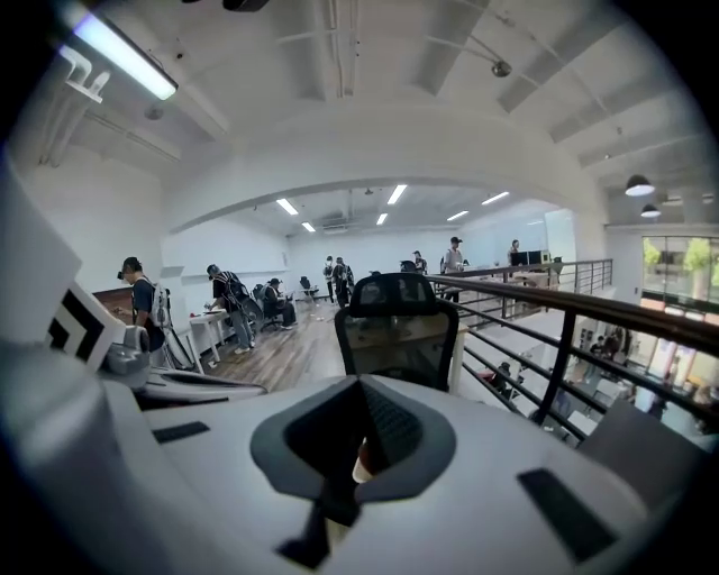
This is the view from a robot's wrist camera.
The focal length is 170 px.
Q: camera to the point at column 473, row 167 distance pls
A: Around 1745 millimetres.
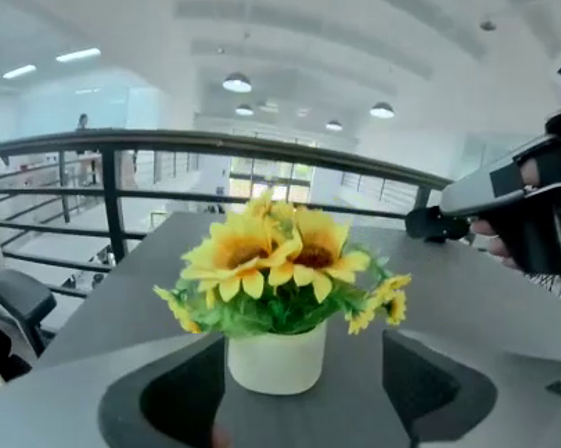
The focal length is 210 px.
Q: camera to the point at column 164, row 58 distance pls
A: Around 3388 millimetres.
